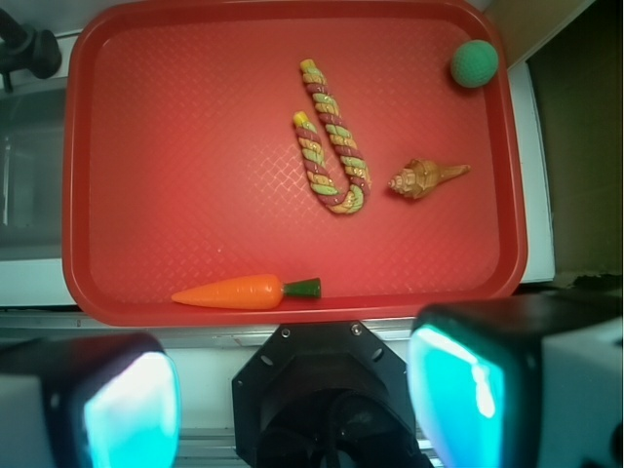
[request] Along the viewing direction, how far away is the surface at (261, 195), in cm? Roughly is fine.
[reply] 28
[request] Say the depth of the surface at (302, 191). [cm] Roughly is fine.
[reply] 29
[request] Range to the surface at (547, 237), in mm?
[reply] 295
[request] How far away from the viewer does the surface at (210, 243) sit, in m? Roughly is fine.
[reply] 0.28
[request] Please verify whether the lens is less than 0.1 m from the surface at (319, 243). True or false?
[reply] False.
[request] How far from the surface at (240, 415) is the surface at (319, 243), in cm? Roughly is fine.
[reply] 16
